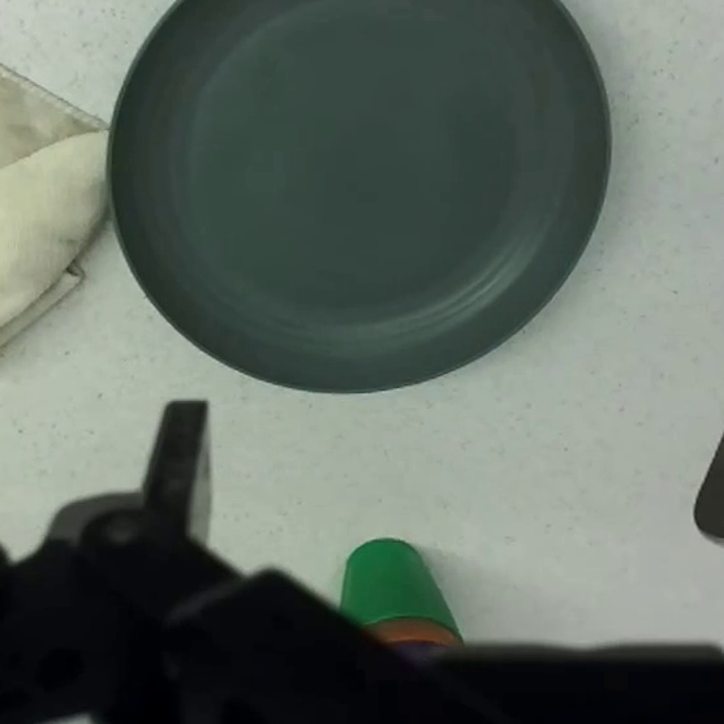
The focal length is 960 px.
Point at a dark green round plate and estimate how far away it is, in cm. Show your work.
Location: (357, 153)
Edge pixels: (108, 155), (608, 155)
Size in pixels = 608 - 108 = 500 px
Real size: about 25.5 cm
Depth = focal length * real size / size in pixels = 960 * 25.5 / 500 = 49.0 cm
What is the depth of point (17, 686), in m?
0.112
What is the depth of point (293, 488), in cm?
60.9
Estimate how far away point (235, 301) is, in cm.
53.0
